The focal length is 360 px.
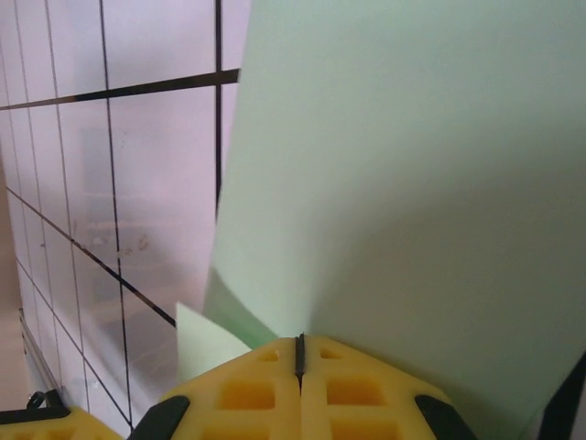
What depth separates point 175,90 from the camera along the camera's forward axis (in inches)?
5.26

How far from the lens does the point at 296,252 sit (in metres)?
0.099

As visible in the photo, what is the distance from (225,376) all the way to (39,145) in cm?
32.6

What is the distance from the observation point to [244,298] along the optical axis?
0.394 ft

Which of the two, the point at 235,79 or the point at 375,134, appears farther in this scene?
the point at 235,79

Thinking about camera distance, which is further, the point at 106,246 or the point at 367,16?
the point at 106,246

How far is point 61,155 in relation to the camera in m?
0.260

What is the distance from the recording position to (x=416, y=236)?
7.4cm

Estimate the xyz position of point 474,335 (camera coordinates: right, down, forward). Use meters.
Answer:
(0.034, 0.021, 0.068)

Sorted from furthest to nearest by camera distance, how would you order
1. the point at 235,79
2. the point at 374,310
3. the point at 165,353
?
the point at 165,353 > the point at 235,79 > the point at 374,310

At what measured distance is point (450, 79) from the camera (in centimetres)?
6.5

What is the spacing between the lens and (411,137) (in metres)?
0.071

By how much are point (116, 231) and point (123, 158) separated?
0.044 metres

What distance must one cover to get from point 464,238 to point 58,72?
27.6 cm

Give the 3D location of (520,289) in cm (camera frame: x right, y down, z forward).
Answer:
(3.9, 1.1, 6.1)

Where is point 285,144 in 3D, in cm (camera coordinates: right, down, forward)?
(-0.2, -2.1, 9.7)

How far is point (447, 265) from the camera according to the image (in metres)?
0.070

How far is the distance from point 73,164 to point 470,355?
25.8 centimetres

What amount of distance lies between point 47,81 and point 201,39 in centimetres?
21.2

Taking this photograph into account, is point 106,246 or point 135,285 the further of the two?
point 106,246

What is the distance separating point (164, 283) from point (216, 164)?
71 millimetres

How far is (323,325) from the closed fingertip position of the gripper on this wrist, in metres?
0.010

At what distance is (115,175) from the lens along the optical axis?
189 mm

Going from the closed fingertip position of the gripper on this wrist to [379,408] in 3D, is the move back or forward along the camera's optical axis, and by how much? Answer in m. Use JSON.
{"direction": "back", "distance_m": 0.033}

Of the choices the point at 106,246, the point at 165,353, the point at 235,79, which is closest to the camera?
the point at 235,79

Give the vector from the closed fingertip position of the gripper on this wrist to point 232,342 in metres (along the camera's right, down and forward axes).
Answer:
(-0.023, 0.007, 0.035)

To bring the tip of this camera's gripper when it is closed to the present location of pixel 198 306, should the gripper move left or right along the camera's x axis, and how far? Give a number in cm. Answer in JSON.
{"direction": "left", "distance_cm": 4.0}
